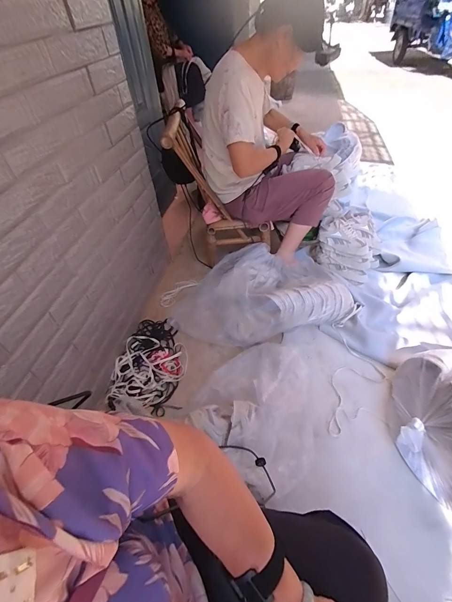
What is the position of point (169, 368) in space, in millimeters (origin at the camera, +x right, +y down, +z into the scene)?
(-200, 240, 1033)

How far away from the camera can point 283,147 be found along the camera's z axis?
1.097 meters

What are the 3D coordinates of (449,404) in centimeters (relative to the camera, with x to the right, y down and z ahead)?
(59.1, 27.3, 77.5)

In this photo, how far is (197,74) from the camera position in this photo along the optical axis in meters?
2.334

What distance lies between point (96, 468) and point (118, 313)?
0.849 m

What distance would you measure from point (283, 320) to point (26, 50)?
958 mm

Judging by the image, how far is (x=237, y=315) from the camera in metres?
1.129

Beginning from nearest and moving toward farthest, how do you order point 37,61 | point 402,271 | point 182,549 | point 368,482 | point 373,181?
point 182,549, point 37,61, point 368,482, point 402,271, point 373,181

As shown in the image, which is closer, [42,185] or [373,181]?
[42,185]

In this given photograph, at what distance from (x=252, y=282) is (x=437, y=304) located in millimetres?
778

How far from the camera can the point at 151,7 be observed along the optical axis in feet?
6.538

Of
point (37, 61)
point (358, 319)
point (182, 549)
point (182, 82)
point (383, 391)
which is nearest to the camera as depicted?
point (182, 549)

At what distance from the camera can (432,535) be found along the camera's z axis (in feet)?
2.330

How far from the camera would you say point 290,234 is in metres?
1.256

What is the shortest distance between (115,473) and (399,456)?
0.910m

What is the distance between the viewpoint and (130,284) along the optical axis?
106.5 cm

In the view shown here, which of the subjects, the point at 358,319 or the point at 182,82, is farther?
the point at 182,82

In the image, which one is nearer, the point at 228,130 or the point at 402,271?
the point at 228,130

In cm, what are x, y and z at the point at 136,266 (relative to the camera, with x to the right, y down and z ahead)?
(-33.3, -13.1, 109.4)

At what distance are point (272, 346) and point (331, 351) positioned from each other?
25.1 cm

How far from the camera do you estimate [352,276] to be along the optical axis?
1282mm

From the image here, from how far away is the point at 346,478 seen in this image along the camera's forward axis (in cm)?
78.2

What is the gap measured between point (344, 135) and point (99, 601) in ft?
6.564
